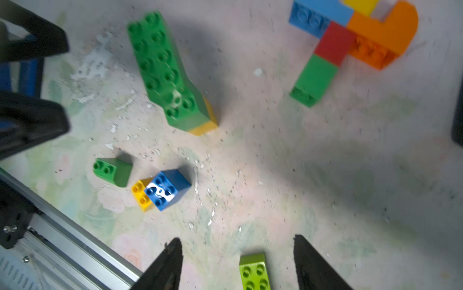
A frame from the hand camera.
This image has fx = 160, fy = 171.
What's the planar correction from the current tool axis to the lime brick?
1. left: 2.2 centimeters, up: 11.2 centimeters
2. right: 2.2 centimeters, down: 11.2 centimeters
3. right: 2.2 centimeters, up: 11.2 centimeters
4. left: 2.2 centimeters, down: 11.2 centimeters
2.
How far must the jaws travel forward to reach the level of the lime brick?
1. 6.8 centimeters
2. 4.6 centimeters
3. 15.0 centimeters
4. 10.1 centimeters
2.
